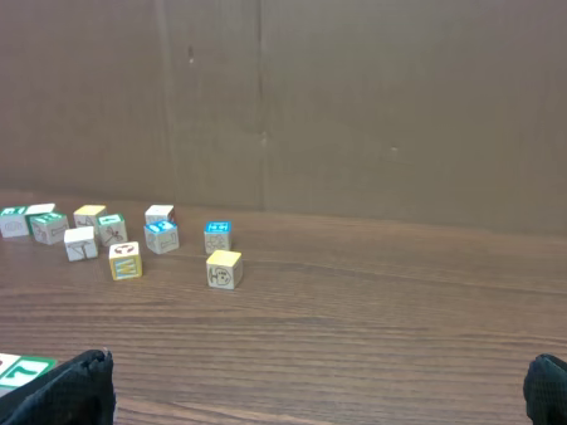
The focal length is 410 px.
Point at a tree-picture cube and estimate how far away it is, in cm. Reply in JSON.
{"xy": [162, 230], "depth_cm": 50.2}
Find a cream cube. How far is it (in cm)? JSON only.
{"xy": [11, 214], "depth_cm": 52.4}
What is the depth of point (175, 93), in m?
0.593
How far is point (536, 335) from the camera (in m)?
0.397
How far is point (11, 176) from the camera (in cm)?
69.7
